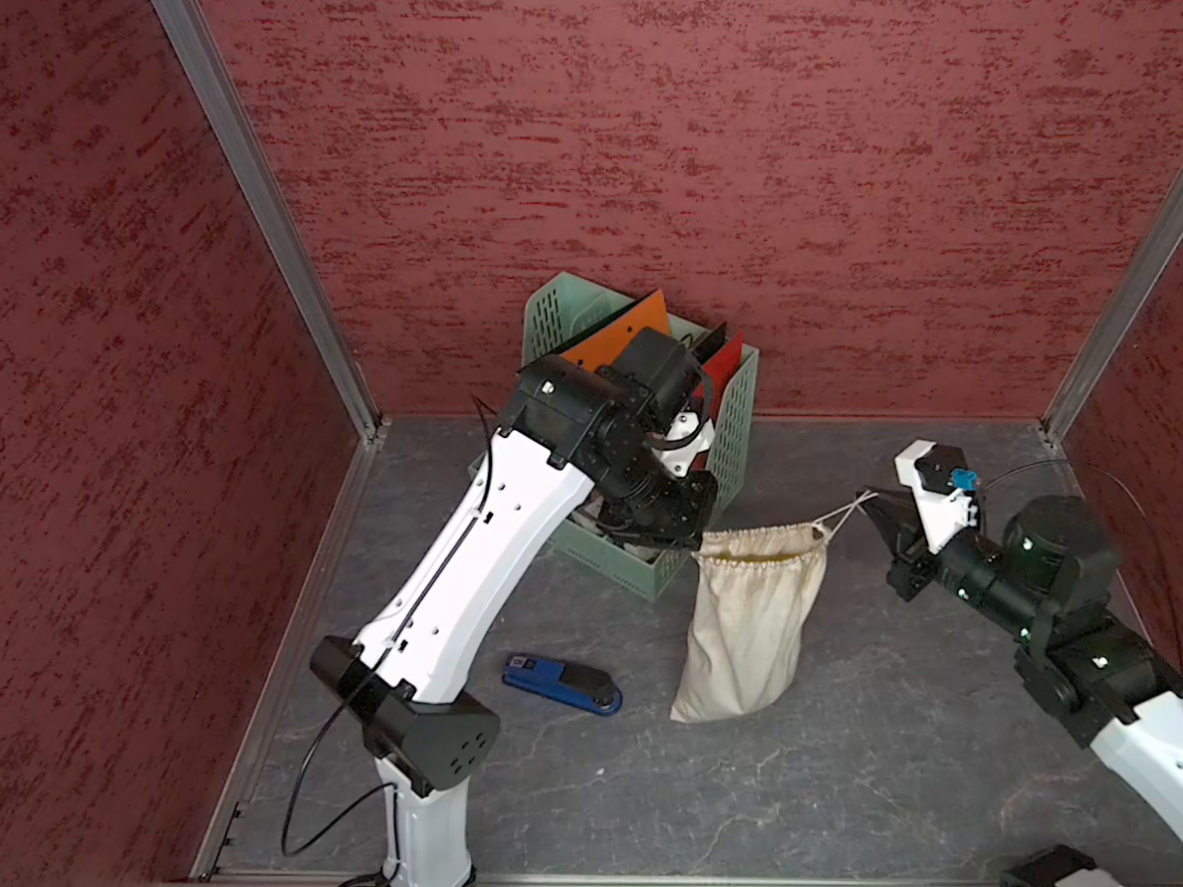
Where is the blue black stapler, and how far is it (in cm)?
(596, 690), 88.9 cm
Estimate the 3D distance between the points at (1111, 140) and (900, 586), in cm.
68.1
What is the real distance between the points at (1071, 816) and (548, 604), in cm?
69.9
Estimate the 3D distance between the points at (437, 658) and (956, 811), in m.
0.67
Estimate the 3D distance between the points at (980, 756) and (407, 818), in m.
0.67
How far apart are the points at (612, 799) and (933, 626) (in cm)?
48.5
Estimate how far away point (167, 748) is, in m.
0.79
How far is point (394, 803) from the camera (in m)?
0.56
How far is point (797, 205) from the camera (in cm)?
96.3
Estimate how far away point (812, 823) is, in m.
0.83
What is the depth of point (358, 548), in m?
1.07
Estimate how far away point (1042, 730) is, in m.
0.91
